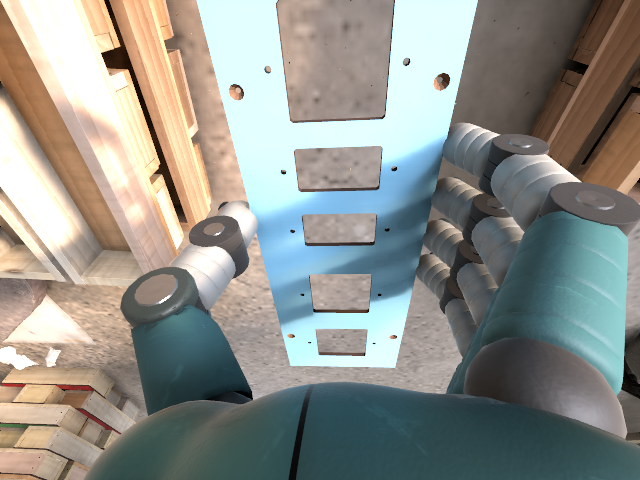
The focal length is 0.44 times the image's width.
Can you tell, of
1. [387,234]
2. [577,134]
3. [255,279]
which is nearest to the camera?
[387,234]

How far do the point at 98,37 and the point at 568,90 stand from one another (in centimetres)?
39.7

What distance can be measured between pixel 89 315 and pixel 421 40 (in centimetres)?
77.5

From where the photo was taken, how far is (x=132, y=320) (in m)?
0.091

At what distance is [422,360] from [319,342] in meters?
0.243

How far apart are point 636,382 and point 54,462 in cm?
129.7

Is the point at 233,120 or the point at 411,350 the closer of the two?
the point at 233,120

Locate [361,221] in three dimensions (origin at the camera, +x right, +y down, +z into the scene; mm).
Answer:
(60, -27, 430)

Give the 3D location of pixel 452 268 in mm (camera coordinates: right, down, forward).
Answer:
(59, 13, 132)

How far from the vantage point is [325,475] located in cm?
2.8

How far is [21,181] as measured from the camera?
0.707 ft

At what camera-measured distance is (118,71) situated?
0.228 meters

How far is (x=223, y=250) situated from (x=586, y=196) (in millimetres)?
112

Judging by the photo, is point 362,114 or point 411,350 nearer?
point 362,114

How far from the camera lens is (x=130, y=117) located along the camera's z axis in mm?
240

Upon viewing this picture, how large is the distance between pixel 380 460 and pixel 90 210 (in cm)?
32.2

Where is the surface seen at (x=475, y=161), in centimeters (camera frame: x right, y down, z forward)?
(5.4, -2.7, 10.3)

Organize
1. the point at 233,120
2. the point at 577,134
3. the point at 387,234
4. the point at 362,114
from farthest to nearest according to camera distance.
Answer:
the point at 362,114 > the point at 577,134 > the point at 387,234 > the point at 233,120

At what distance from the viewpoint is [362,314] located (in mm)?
188

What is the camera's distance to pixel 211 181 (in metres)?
0.398

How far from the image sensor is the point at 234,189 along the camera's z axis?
40.5cm

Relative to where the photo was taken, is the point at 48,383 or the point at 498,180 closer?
the point at 498,180

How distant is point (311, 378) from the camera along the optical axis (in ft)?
2.524
